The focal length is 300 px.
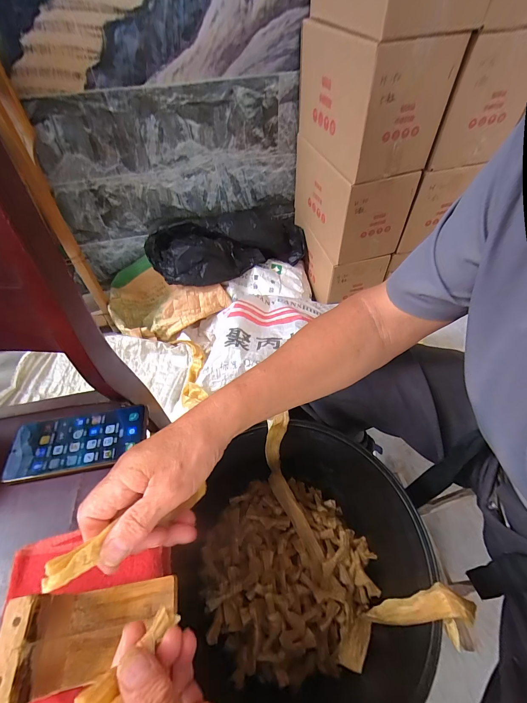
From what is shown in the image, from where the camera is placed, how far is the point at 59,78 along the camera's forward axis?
2.154 feet

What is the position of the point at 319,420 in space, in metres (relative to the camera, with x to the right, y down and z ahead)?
(0.081, 0.099, 0.431)

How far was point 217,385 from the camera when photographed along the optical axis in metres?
0.69

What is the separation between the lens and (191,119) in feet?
2.76

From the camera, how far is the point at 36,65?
631 mm

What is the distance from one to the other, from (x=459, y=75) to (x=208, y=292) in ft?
2.65

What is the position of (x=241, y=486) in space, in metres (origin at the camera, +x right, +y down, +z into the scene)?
(-0.045, 0.272, 0.602)

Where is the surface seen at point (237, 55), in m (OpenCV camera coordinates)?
(-0.082, -0.930, 0.938)

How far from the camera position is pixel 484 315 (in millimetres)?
263

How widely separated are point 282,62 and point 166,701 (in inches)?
53.63

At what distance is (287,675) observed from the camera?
406mm

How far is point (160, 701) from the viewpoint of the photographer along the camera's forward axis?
16.9 centimetres

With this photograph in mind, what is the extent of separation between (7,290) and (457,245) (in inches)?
16.32

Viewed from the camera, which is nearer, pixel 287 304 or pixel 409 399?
pixel 409 399

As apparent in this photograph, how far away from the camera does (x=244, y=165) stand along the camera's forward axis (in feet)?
3.38

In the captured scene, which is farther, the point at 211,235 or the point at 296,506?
the point at 211,235

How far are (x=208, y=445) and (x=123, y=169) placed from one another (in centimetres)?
93.7

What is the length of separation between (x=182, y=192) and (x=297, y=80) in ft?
1.72

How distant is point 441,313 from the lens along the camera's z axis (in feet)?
0.97

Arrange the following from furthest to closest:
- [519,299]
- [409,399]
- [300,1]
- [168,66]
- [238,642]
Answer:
[300,1] → [168,66] → [238,642] → [409,399] → [519,299]

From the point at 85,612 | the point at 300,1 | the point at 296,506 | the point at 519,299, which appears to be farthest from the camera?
the point at 300,1

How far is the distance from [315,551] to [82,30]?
3.522 ft

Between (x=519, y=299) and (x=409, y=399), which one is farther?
(x=409, y=399)
